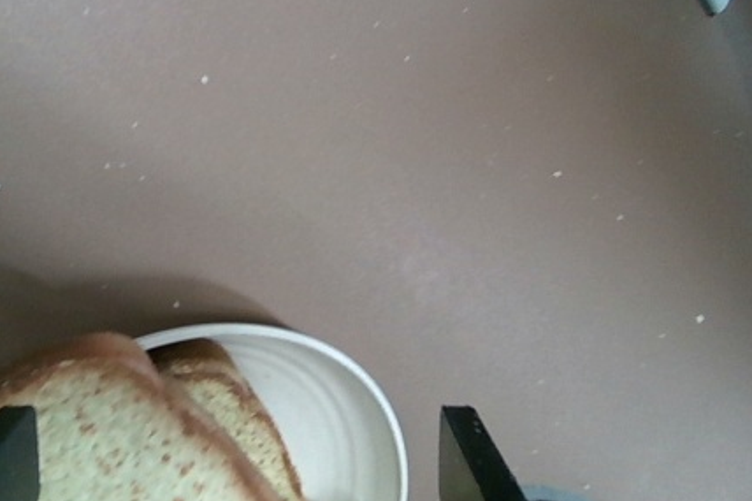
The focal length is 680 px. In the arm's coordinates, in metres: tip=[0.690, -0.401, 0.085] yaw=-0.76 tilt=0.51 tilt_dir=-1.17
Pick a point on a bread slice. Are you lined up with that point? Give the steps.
Bread slice: at (150, 489)
Going straight down, the gripper lands at: (137, 275)
Error right in the image ~ -0.017 m
Error up in the image ~ -0.038 m
Image right, in the arm's axes = (cos(yaw), sin(yaw)) = (cos(-0.76), sin(-0.76)) = (0.725, -0.689)
Image up, in the arm's axes = (-sin(yaw), cos(yaw)) = (0.689, 0.725)
Move = error right * image right + error up * image up = -0.017 * (0.725, -0.689) + (-0.038) * (0.689, 0.725) = (-0.039, -0.016) m
Goal = tip + move = (0.690, -0.401) + (-0.039, -0.016) = (0.651, -0.417) m
Distance to move = sqrt((-0.039)**2 + (-0.016)**2) = 0.042 m
Lined up (within 0.02 m)? 0.042 >= 0.02, so no
